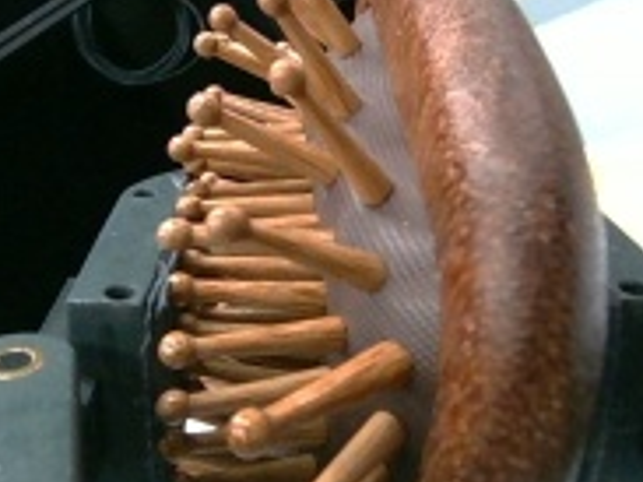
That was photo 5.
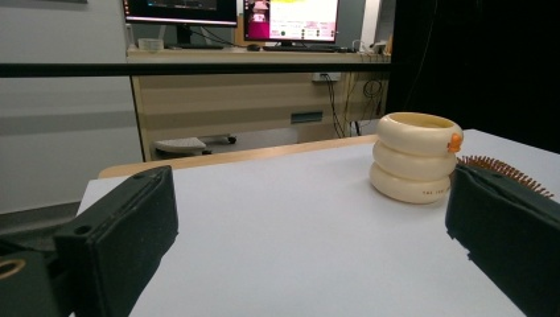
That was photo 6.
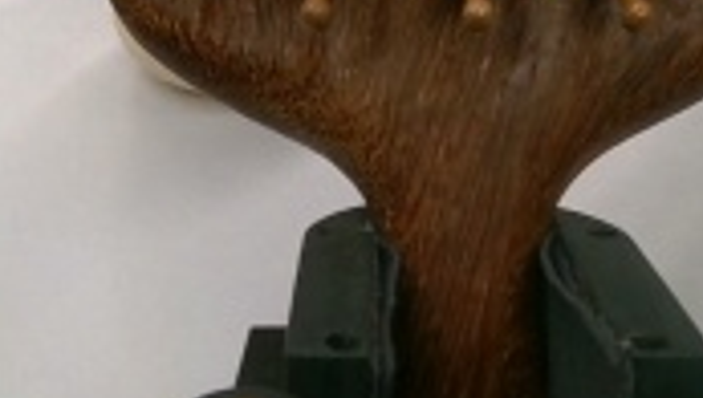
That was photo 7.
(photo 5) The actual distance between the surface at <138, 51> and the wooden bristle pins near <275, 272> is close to 1522 millimetres.
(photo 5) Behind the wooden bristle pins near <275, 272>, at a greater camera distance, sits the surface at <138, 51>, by 1424 millimetres.
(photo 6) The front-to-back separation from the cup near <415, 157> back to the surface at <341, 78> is 1352 millimetres.
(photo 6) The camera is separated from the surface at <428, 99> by 1367 millimetres.
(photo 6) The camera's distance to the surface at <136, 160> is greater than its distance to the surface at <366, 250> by 1085 millimetres.
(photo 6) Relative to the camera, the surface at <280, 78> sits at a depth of 1548 millimetres.
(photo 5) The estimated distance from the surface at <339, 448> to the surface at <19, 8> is 1462 millimetres.
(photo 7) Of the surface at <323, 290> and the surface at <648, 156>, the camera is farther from the surface at <648, 156>.
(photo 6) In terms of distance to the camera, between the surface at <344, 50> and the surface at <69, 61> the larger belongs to the surface at <344, 50>.
